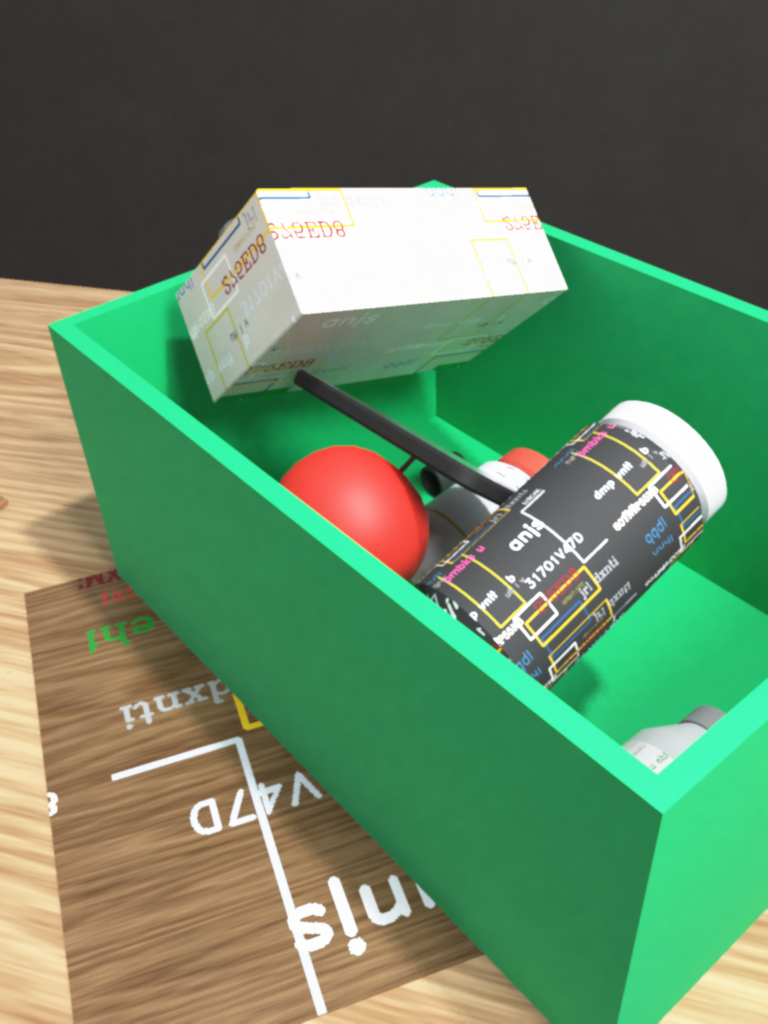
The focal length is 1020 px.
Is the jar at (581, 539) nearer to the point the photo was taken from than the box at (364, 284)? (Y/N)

Y

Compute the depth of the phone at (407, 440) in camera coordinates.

433 mm

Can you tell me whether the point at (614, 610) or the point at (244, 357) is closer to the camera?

the point at (614, 610)

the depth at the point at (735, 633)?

553 mm

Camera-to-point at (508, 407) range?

660 mm

